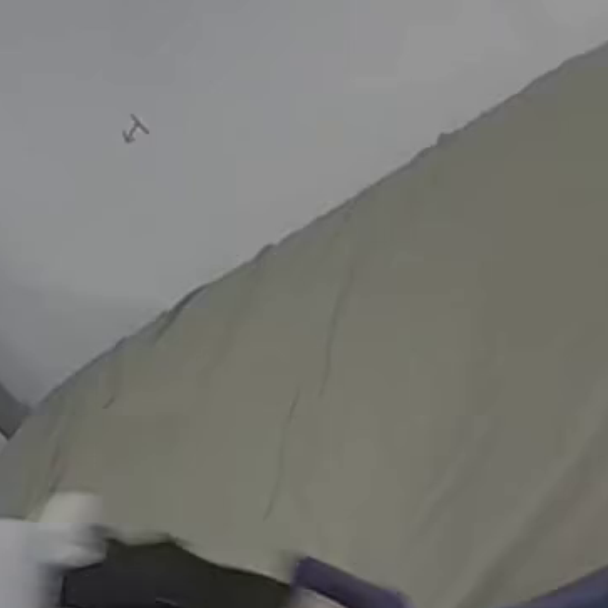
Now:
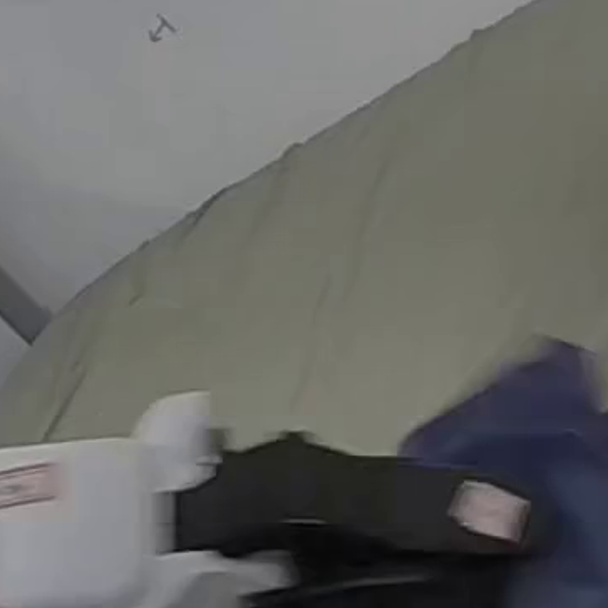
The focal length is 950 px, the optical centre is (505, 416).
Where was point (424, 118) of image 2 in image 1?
[390, 227]
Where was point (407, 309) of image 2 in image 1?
[371, 431]
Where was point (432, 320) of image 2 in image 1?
[395, 445]
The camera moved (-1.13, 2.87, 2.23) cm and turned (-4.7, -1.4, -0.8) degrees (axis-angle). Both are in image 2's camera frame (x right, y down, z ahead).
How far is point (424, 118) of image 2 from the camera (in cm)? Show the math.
Same point in image 1: (390, 227)
Lens distortion: too large to triangulate
Depth ~ 99.8 cm
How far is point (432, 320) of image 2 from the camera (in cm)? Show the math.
Same point in image 1: (395, 445)
Lens distortion: small
Without the rotation = (395, 445) rotated by (4.7, 1.4, 0.8) degrees = (419, 366)
Disparity in y = 366 - 320 = 46 px
Pixels from centre = 366 - 416 = -50 px
Depth = (focal length * move down - pixels from centre * move ahead) / disparity = (950 * 2.87 - (-50) * 2.23) / 46 = (2726.5 - (-111.5)) / 46 = 2838 / 46 = 61.7 cm
